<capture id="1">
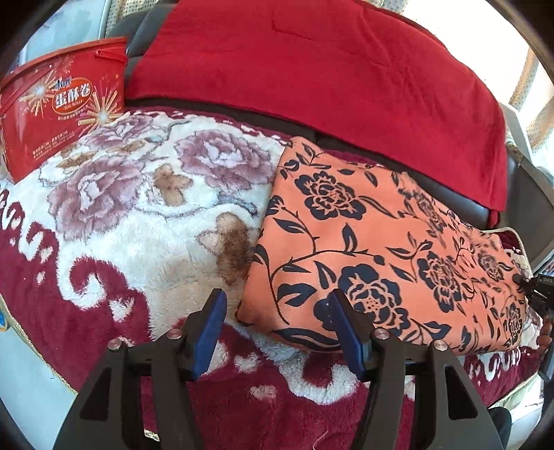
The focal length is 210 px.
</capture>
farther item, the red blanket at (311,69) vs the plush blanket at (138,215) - the red blanket
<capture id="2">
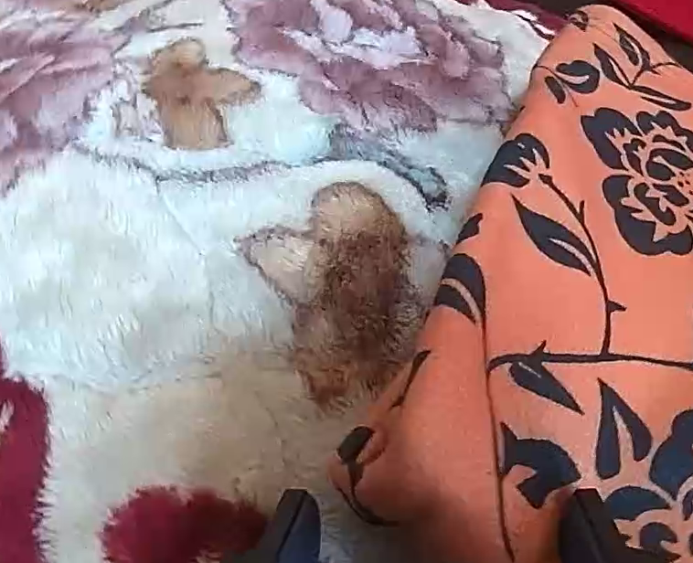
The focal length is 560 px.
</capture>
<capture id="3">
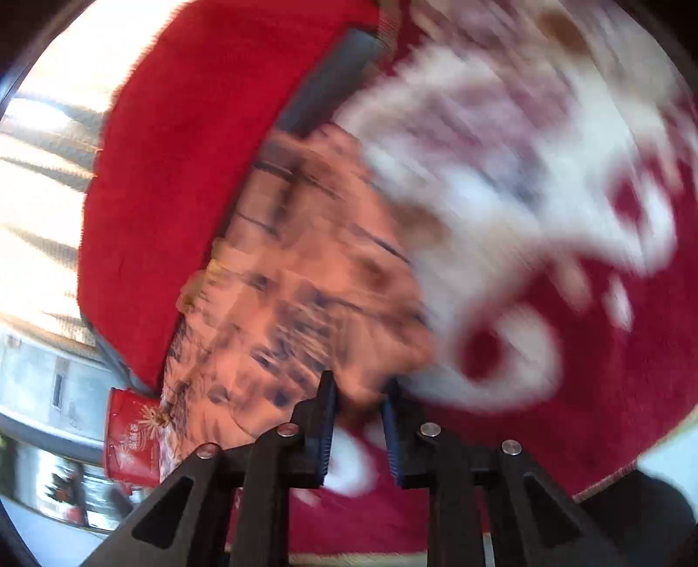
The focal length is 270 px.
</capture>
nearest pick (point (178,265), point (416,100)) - point (416,100)
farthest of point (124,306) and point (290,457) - point (124,306)
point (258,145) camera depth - 37.4 centimetres
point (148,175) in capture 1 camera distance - 19.4 centimetres
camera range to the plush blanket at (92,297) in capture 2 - 13.7 centimetres
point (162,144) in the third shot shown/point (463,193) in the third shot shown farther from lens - point (162,144) in the third shot shown
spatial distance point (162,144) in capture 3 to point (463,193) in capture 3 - 59.2 centimetres
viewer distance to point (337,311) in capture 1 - 9.9 centimetres
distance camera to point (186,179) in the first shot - 21.1 centimetres
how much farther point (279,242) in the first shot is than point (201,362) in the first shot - 9.4 centimetres
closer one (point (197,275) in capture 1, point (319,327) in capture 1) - point (319,327) in capture 1
